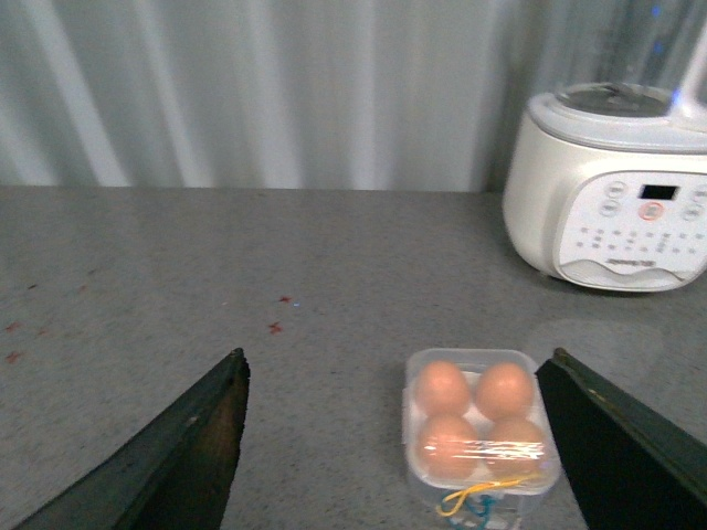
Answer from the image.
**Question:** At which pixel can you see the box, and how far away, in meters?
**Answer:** 410,442, 0.30m

